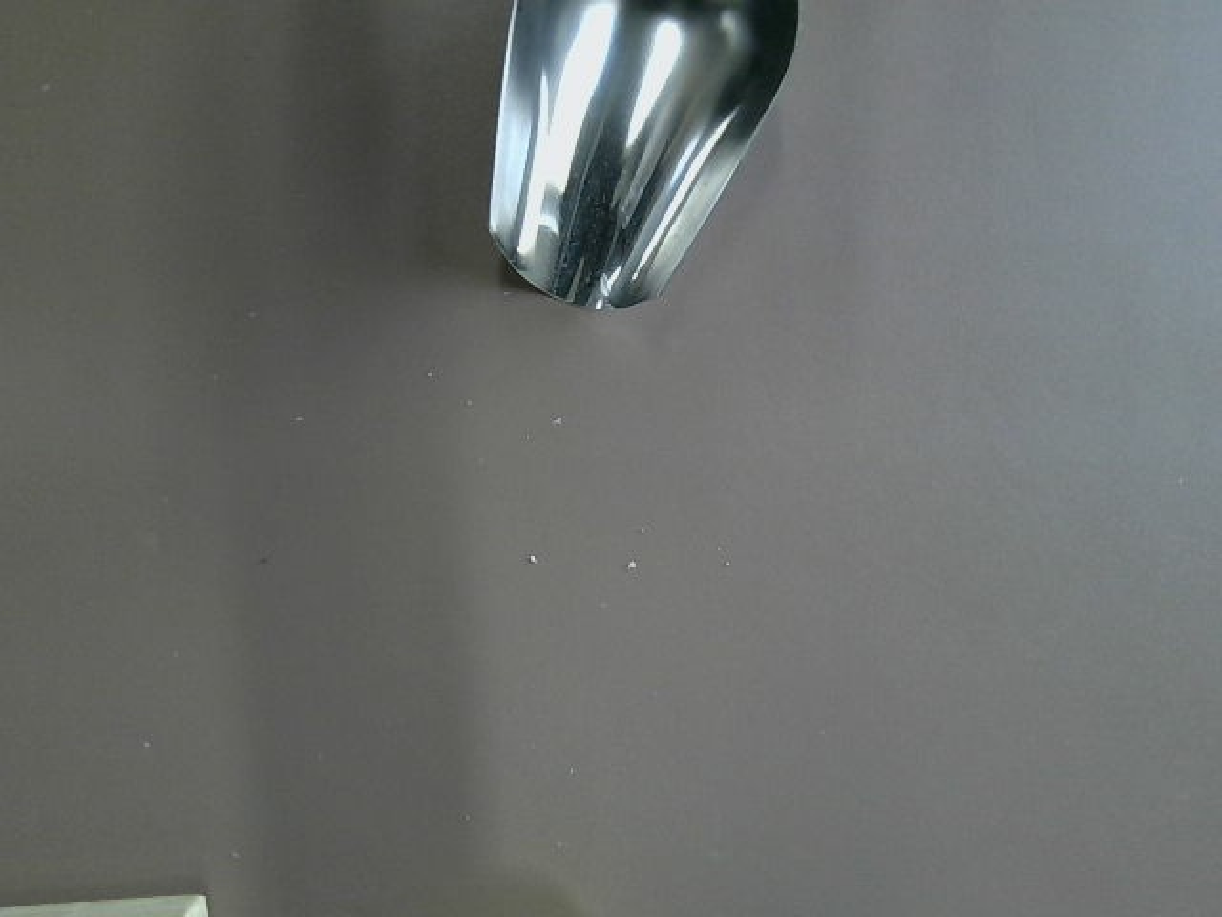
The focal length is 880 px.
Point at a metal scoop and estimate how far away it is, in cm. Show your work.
Position in the image: (634, 100)
Edge pixels: (499, 135), (740, 159)
Size in pixels = sqrt((740 - 499)^2 + (159 - 135)^2) = 242 px
True size: about 8.4 cm
Distance from the camera = focal length * true size / size in pixels = 880 * 8.4 / 242 = 30.5 cm
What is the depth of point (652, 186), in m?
0.32
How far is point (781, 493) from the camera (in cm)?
34.7
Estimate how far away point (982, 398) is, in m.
0.34
